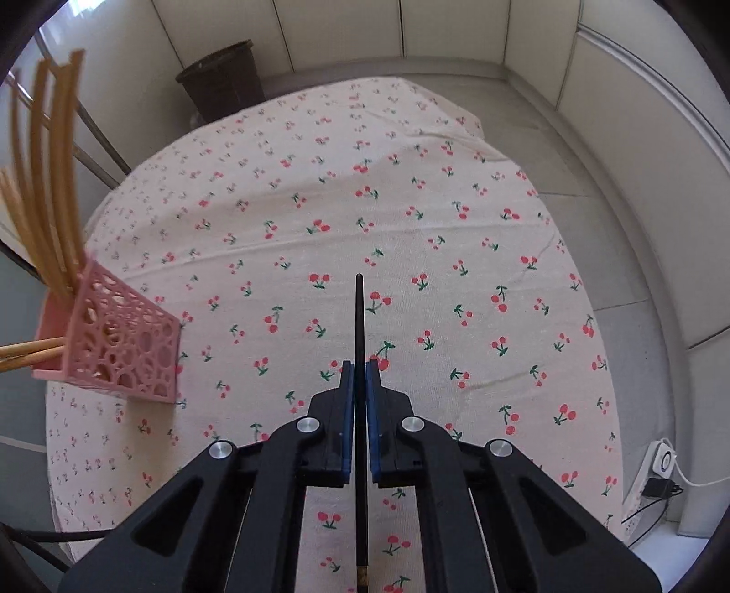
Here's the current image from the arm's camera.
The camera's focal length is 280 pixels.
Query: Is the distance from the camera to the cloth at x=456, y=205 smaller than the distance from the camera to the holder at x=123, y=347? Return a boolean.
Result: False
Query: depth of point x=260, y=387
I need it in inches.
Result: Maybe 6.4 in.
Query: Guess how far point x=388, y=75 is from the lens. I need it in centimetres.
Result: That's 79.8 cm.
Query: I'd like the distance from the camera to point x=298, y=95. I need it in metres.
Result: 0.298 m, roughly.
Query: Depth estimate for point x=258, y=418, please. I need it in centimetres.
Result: Looks like 15.4 cm.
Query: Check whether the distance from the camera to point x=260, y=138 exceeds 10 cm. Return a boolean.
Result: True
